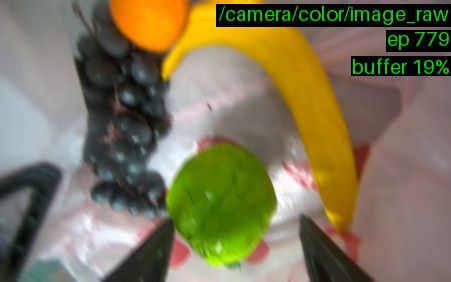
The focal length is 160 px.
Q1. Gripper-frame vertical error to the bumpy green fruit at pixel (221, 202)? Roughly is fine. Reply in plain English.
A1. About 14 mm up.

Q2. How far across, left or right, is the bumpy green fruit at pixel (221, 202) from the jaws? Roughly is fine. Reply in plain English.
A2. 7 mm to the left, approximately.

